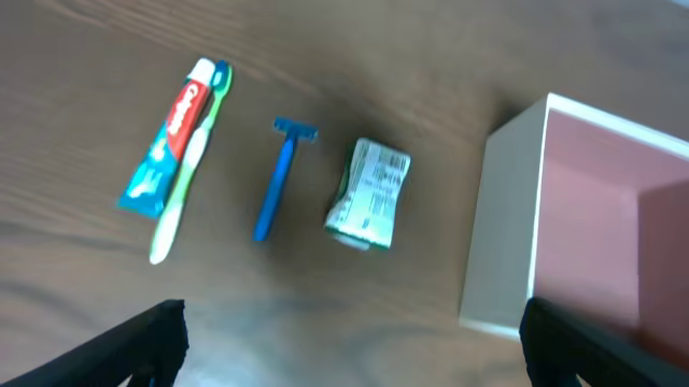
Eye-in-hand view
### From the camera, how far is the spot at pixel (659, 63)? Roughly is fine.
45 centimeters

### In this picture, how far from the camera is the spot at pixel (123, 113)? Roughly is fine.
31 centimeters

### What's the distance from my viewpoint to the spot at pixel (407, 355)? Roughly is fine.
30 centimeters

### Distance from camera to the spot at pixel (512, 22): does it exceed 30 centimeters? Return a boolean.
True

### please estimate depth for the spot at pixel (160, 317)
Roughly is fine.
9 centimeters

### Looking at this photo, what's the depth of the spot at pixel (422, 161)? Roughly is fine.
35 centimeters

### Quick sanity check: the spot at pixel (579, 286) more than 26 centimeters out from the camera? Return a boolean.
True

